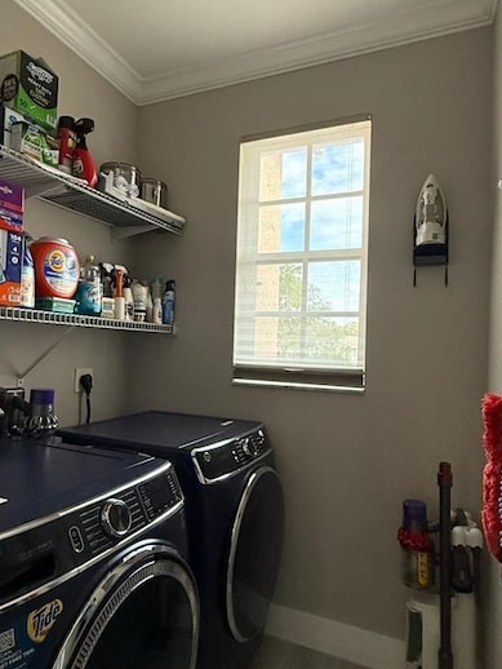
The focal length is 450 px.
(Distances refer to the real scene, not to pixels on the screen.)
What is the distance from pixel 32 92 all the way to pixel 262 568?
5.95ft

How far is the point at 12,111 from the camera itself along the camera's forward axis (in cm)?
136

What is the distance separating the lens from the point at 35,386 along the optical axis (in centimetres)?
175

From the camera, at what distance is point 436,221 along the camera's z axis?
5.67 ft

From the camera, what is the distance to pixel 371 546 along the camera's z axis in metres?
1.83

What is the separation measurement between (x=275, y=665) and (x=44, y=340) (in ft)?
5.20

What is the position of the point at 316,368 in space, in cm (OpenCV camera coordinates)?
(28, 15, 198)

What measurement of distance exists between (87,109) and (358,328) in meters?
1.55

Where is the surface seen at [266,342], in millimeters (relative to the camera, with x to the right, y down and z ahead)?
(67, 41, 2102)

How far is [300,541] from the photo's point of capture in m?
1.94

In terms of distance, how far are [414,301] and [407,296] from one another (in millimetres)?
36

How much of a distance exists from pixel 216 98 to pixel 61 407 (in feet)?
5.26

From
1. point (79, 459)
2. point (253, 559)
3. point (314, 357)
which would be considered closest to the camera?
point (79, 459)

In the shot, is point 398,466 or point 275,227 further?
point 275,227

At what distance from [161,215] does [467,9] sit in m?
1.42

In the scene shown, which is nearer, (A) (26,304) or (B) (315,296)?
(A) (26,304)

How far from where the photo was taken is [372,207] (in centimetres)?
190

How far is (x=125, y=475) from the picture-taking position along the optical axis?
1064 millimetres

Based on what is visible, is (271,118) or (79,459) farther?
(271,118)

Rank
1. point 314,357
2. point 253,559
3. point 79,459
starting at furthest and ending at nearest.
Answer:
point 314,357, point 253,559, point 79,459

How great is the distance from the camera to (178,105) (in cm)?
225

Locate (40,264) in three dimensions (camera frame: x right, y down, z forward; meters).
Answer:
(-0.71, -0.24, 1.50)

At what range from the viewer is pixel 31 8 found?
1.72 m
